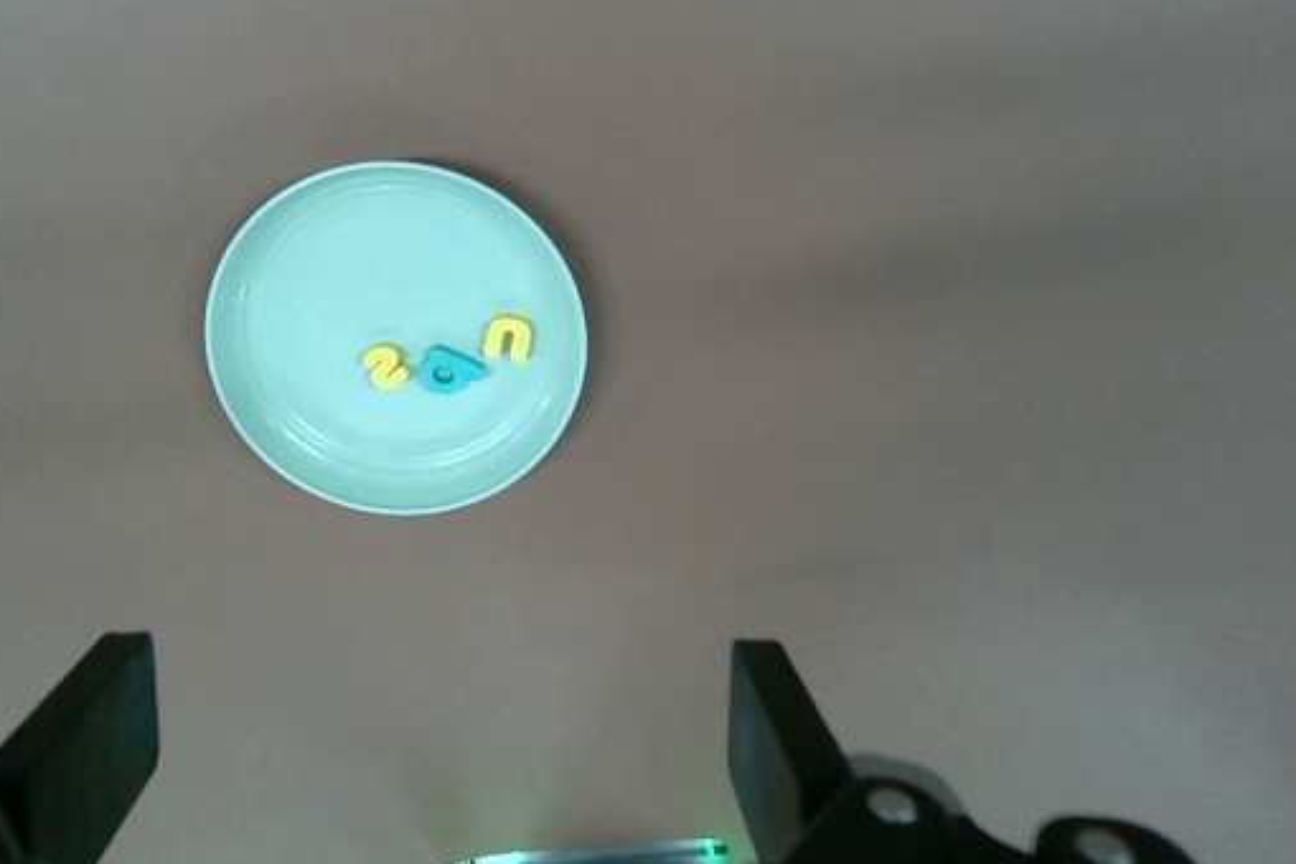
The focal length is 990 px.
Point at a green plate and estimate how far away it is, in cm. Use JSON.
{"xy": [308, 379], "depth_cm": 54.3}
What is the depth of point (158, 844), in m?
0.679
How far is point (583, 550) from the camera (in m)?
0.584
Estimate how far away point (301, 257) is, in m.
0.517
